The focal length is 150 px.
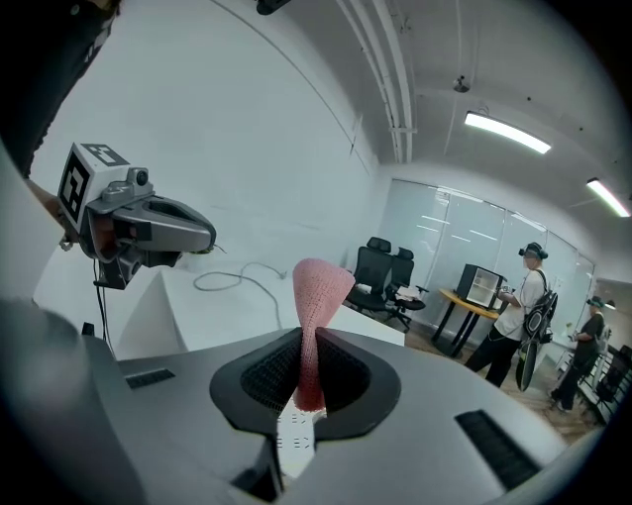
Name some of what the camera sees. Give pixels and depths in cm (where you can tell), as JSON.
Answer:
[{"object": "cloth", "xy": [319, 293], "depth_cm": 11.1}, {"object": "strip", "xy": [293, 427]}]

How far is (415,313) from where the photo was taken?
237.6cm

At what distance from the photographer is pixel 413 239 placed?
7.953 ft

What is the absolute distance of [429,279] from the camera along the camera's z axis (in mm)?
2278

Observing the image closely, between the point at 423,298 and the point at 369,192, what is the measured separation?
215.6cm

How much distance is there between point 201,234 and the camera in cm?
12.8

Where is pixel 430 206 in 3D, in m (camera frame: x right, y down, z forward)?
(2.043, -0.829, 2.244)

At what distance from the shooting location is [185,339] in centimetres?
25.8

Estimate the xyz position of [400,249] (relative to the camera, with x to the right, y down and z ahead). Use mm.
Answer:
(1412, -61, 2306)

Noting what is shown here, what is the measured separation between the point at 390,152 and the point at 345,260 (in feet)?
7.701

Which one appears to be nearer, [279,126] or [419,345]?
[279,126]

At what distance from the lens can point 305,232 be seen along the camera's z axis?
1.333 metres

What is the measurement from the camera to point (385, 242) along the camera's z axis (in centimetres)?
207.1

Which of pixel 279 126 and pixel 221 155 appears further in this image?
pixel 279 126

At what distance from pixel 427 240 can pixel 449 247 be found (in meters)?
0.410

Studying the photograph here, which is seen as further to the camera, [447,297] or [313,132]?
[447,297]

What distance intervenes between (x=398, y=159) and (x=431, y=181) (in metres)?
0.720

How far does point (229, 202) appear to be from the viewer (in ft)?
2.320
